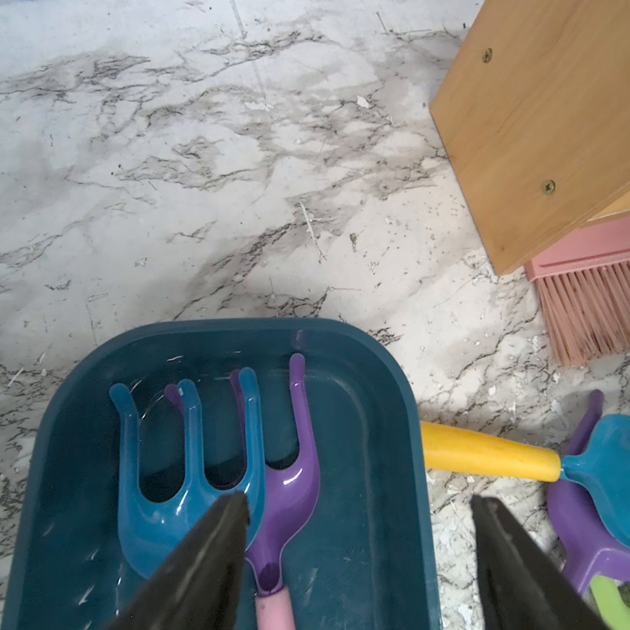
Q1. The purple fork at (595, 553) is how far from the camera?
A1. 0.225m

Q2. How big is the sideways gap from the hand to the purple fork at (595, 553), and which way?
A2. 0.139m right

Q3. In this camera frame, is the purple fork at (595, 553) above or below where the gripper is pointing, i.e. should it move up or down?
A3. down

